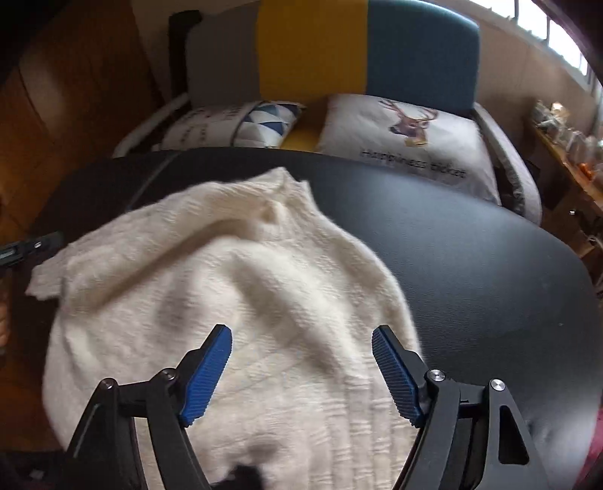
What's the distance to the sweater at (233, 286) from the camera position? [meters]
around 0.220m

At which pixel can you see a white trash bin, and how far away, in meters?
I don't see a white trash bin.

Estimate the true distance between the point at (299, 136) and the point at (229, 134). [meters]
around 0.238m

